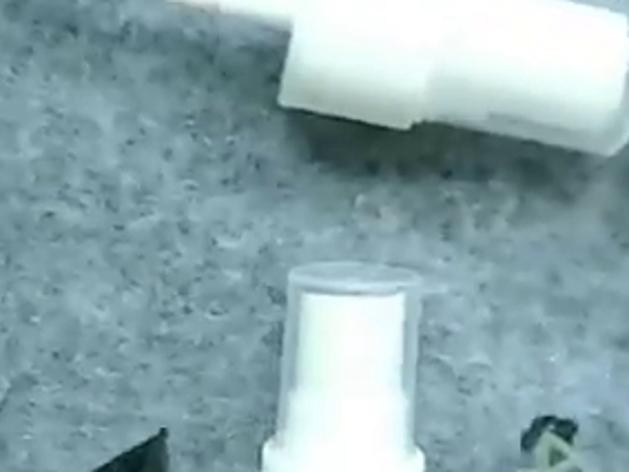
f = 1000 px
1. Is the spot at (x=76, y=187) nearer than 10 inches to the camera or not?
Yes.
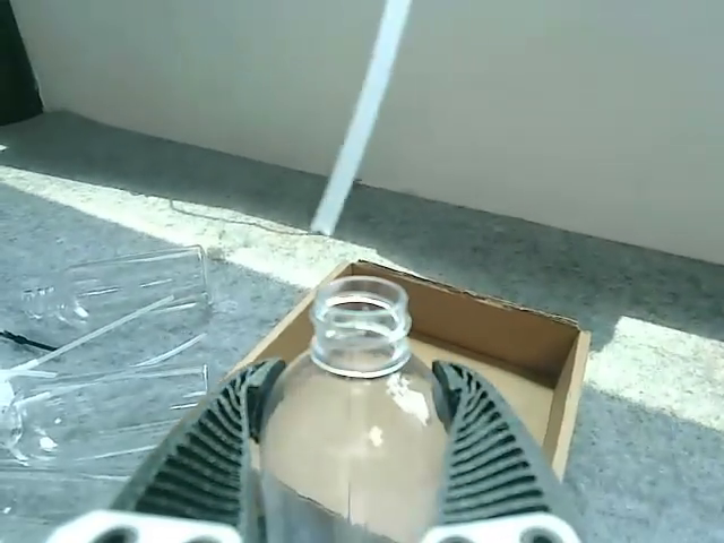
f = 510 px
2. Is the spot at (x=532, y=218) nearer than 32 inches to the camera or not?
Yes.
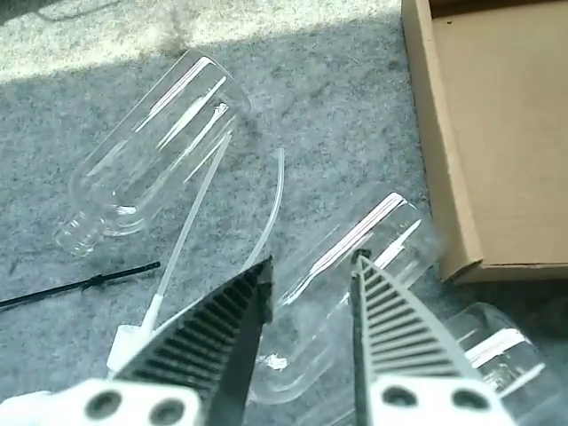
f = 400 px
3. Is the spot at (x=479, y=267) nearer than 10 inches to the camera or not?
Yes.
